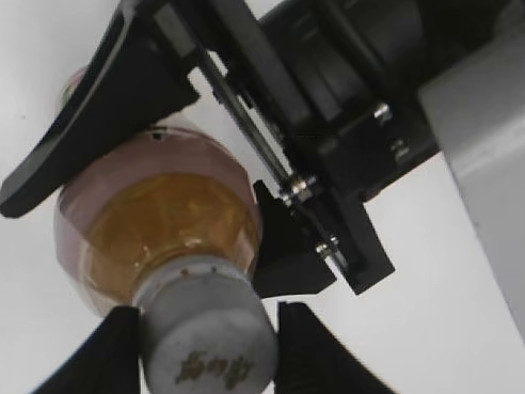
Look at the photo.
The cap at pixel [212, 359] is the target; the vertical direction the bottle at pixel [161, 230] needs to travel in the image is down.
Compared with the jaws, the bottle at pixel [161, 230] is further to the left in the image.
